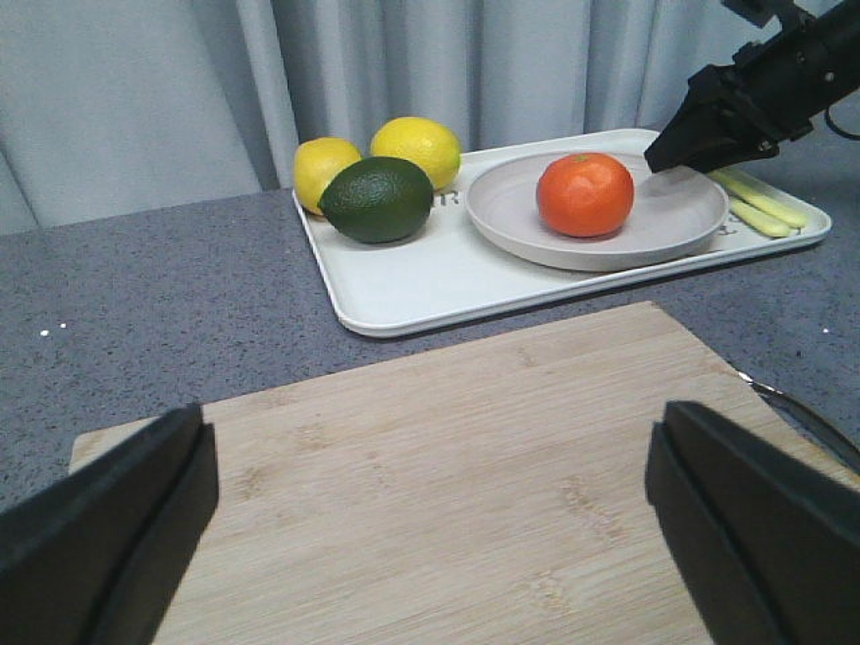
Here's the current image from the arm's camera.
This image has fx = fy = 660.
Along where the gripper points, the separation between its tips and the wooden cutting board located at (444,496) is 13.7 cm.
The gripper is lined up with the wooden cutting board located at (444,496) once it moves 0.8 cm to the right and 10.7 cm down.
